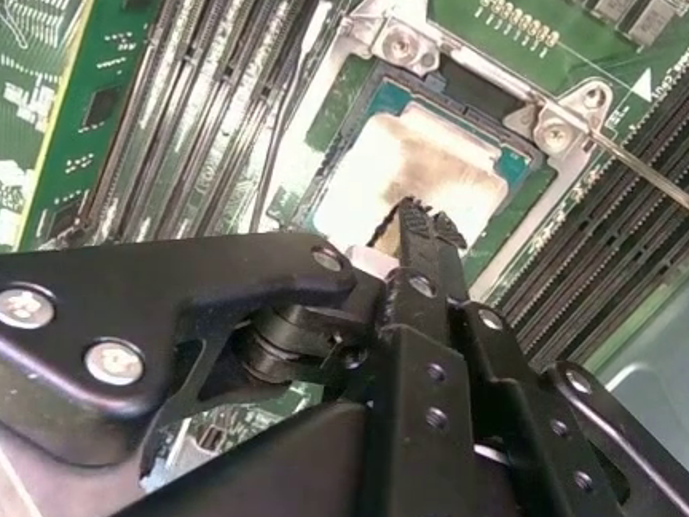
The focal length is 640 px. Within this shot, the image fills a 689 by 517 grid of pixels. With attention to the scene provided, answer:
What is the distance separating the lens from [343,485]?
0.236 feet

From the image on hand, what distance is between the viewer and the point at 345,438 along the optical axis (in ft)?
0.258

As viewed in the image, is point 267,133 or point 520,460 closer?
point 520,460

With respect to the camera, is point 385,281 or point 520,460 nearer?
point 520,460

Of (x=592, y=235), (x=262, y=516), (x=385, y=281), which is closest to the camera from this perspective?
(x=262, y=516)

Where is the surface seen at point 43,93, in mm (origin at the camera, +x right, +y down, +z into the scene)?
(-78, -43, 169)

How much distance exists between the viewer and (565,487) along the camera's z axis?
78 mm

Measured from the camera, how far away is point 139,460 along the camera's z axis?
0.071 metres

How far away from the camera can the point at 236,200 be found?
18.1cm

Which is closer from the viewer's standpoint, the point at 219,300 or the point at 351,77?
the point at 219,300

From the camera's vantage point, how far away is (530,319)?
0.646 ft

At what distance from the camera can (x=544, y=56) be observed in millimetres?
157

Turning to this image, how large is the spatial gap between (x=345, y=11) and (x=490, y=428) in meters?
0.105

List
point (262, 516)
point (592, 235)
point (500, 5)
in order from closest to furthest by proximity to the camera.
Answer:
1. point (262, 516)
2. point (500, 5)
3. point (592, 235)

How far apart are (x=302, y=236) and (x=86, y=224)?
0.093 metres

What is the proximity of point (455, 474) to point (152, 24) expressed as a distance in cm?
12.7

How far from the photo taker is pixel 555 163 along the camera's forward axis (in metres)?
0.170

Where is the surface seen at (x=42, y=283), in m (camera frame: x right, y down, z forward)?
(-0.035, 0.003, 0.075)

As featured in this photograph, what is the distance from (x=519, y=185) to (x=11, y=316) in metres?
0.135

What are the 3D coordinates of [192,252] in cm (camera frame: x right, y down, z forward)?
(-2.3, -0.1, 9.6)

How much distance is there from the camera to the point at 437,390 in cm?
8.7

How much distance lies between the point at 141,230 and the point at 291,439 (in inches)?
4.97

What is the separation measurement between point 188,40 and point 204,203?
0.045m
